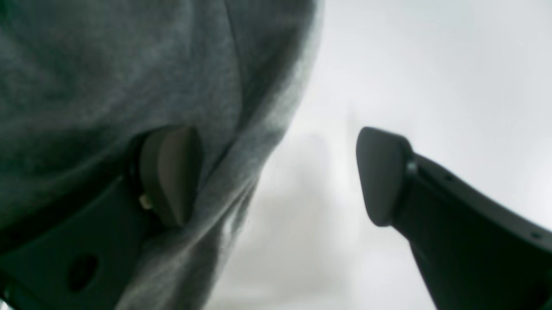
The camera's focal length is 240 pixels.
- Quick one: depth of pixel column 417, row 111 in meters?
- approximately 0.167 m
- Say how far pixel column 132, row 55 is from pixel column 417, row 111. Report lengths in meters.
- approximately 0.174 m
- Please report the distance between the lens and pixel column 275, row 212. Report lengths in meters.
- approximately 0.141 m
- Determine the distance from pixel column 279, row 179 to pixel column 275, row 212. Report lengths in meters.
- approximately 0.020 m
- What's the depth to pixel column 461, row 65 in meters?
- approximately 0.175 m
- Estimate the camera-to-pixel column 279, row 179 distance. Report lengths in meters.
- approximately 0.144 m
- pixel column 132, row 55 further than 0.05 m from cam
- yep
